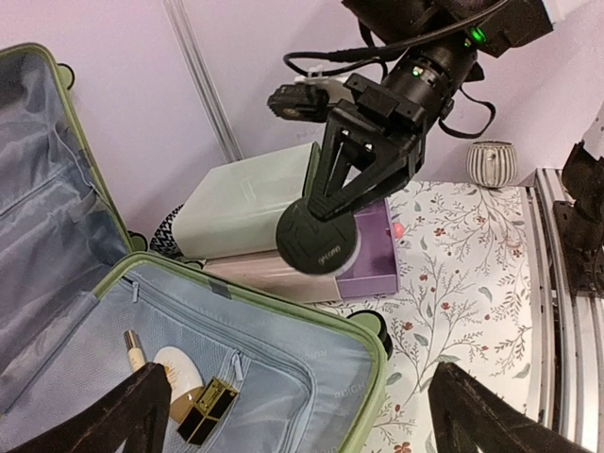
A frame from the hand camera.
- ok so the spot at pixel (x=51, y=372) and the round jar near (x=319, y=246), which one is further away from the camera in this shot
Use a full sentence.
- In terms of distance to the camera, between the spot at pixel (x=51, y=372) and the round jar near (x=319, y=246) the larger belongs to the spot at pixel (x=51, y=372).
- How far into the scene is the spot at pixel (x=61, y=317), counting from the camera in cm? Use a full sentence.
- Along the camera's viewing axis, the spot at pixel (x=61, y=317) is 36.6 centimeters out.
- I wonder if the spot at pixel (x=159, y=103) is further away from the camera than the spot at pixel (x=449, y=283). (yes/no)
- Yes
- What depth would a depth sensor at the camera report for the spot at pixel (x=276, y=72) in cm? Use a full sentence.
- Looking through the camera, the spot at pixel (x=276, y=72) is about 65.1 centimeters away.
